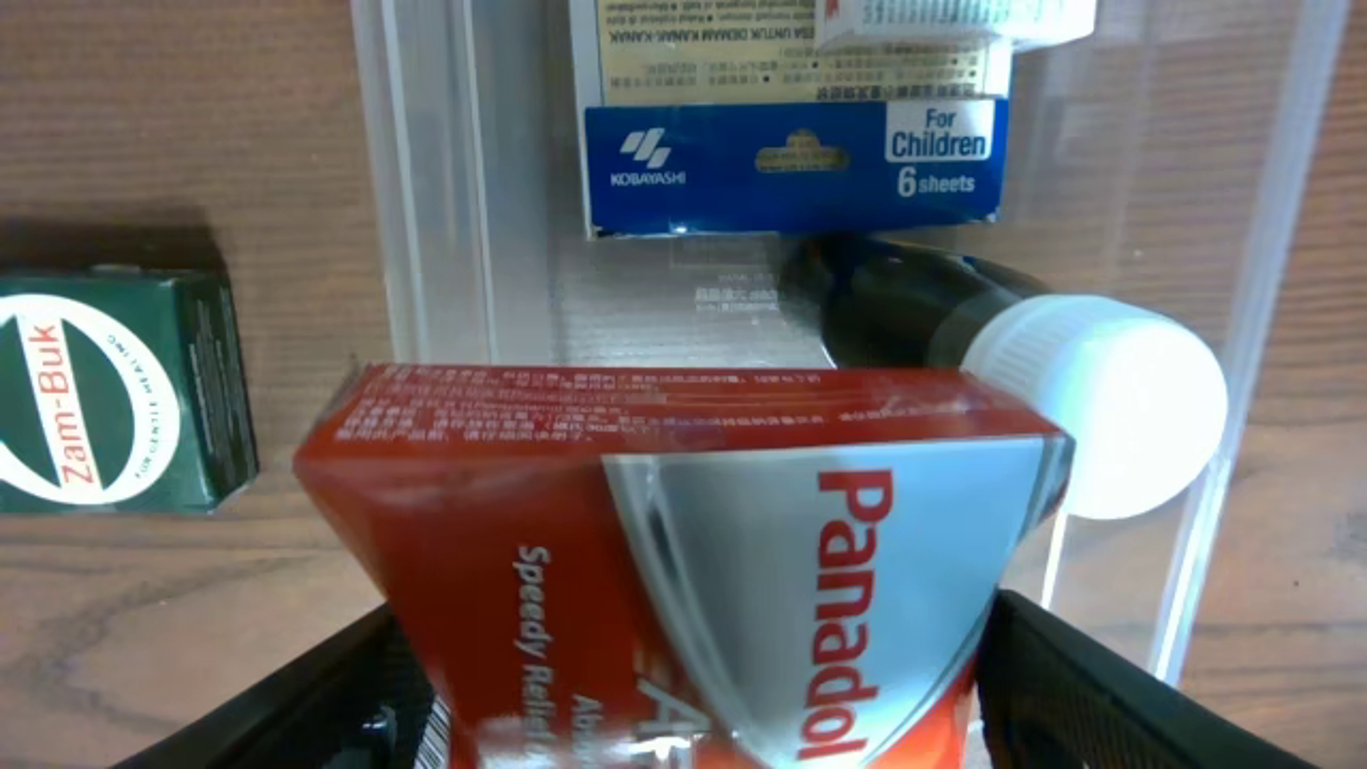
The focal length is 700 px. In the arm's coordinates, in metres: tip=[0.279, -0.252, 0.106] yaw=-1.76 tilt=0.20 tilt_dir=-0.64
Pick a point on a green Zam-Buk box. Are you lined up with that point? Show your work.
Green Zam-Buk box: pixel (124, 417)
Going straight down, the gripper lands at: (682, 631)
Gap right in the image ≈ -0.134 m
Gap up in the image ≈ 0.003 m
Image right, in the arm's axes = (cos(yaw), sin(yaw)) = (cos(-1.76), sin(-1.76)) = (-0.188, -0.982)
Image up, in the arm's axes = (-sin(yaw), cos(yaw)) = (0.982, -0.188)
Move = gap right × image right + gap up × image up = -0.134 × (-0.188, -0.982) + 0.003 × (0.982, -0.188) = (0.028, 0.131) m
Goal = tip + move = (0.279, -0.252) + (0.028, 0.131) = (0.307, -0.121) m
Distance to move = √(0.028² + 0.131²) = 0.134 m
Lined up (within 0.02 m)? 0.134 ≥ 0.02, so no
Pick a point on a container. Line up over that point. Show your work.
Container: pixel (1165, 110)
Going straight down, the gripper lands at: (682, 631)
Gap right in the image ≈ 0.143 m
Gap up in the image ≈ 0.082 m
Image right, in the arm's axes = (cos(yaw), sin(yaw)) = (cos(-1.76), sin(-1.76)) = (-0.188, -0.982)
Image up, in the arm's axes = (-sin(yaw), cos(yaw)) = (0.982, -0.188)
Move = gap right × image right + gap up × image up = 0.143 × (-0.188, -0.982) + 0.082 × (0.982, -0.188) = (0.054, -0.156) m
Goal = tip + move = (0.279, -0.252) + (0.054, -0.156) = (0.333, -0.408) m
Distance to move = √(0.054² + (-0.156)²) = 0.165 m
Lined up before the move (within 0.02 m)? 0.165 ≥ 0.02, so no
